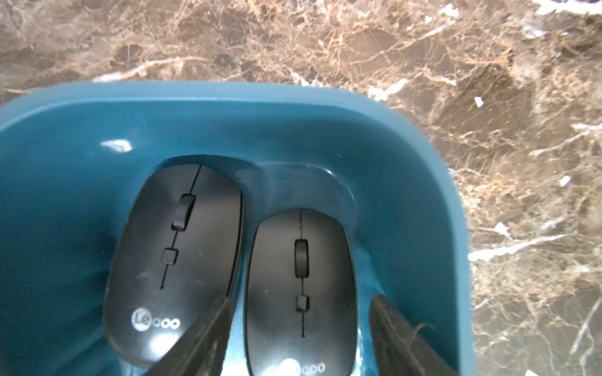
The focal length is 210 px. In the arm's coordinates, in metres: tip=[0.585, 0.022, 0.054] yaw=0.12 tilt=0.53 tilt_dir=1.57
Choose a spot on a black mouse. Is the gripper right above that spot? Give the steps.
Black mouse: pixel (302, 285)
Going straight down, the gripper lands at: (300, 307)
Gap right in the image ≈ 0.001 m
Gap up in the image ≈ 0.009 m
Image right, in the arm's axes = (cos(yaw), sin(yaw)) = (cos(0.12), sin(0.12)) = (0.993, 0.120)
Image up, in the arm's axes = (-sin(yaw), cos(yaw)) = (-0.120, 0.993)
Move = gap right · image right + gap up · image up = 0.001 · (0.993, 0.120) + 0.009 · (-0.120, 0.993) = (0.000, 0.009) m
Target = tip + move = (0.585, 0.022) + (0.000, 0.009) = (0.585, 0.031) m
Length of the move = √(0.000² + 0.009²) = 0.009 m
Lined up (within 0.02 m)? 0.009 < 0.02, so yes
